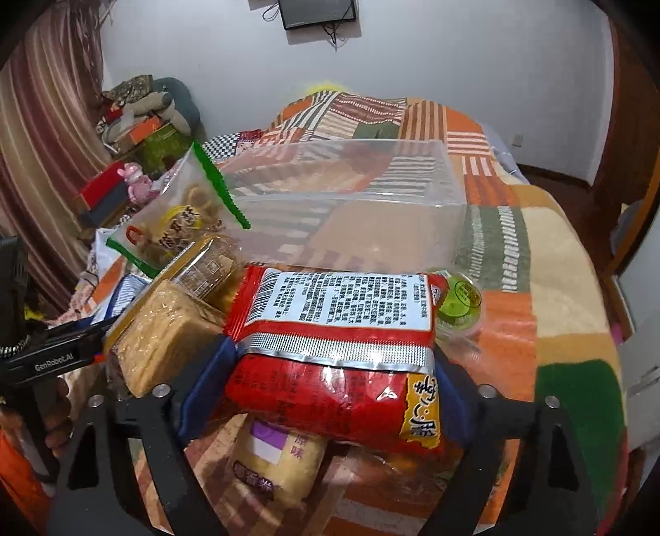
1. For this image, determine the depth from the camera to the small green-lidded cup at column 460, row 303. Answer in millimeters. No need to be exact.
143 mm
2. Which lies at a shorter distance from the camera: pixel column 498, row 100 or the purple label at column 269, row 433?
the purple label at column 269, row 433
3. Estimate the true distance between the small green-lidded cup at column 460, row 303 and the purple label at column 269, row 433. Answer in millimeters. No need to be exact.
131 mm
